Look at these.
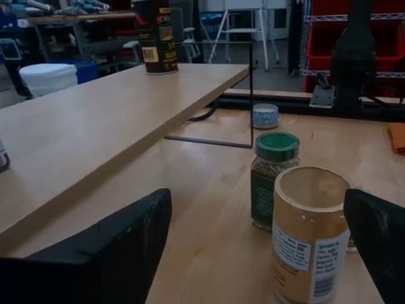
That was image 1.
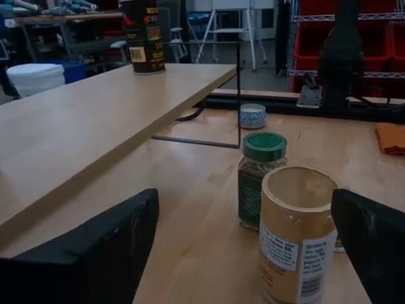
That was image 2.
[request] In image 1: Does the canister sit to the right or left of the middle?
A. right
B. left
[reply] A
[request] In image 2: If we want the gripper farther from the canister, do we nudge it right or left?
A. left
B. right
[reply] A
